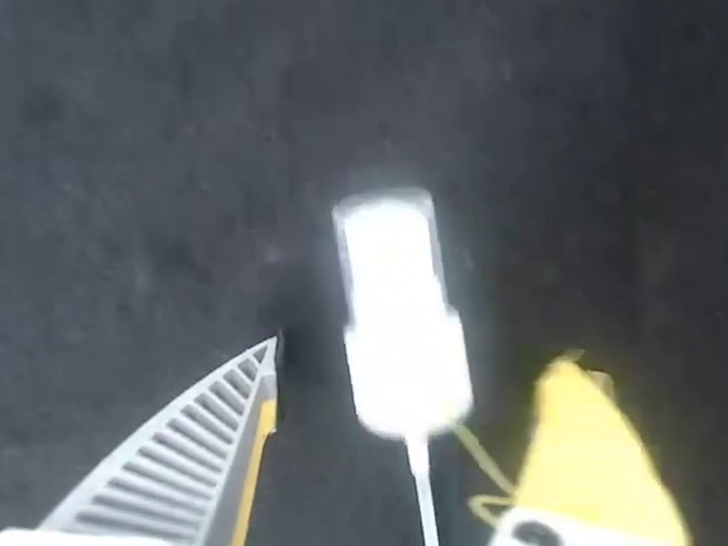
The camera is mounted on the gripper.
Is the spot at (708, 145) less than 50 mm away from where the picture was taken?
no
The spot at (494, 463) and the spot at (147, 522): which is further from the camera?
the spot at (494, 463)
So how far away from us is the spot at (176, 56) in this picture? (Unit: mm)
approximately 105 mm
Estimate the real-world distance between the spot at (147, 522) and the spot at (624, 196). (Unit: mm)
approximately 105 mm
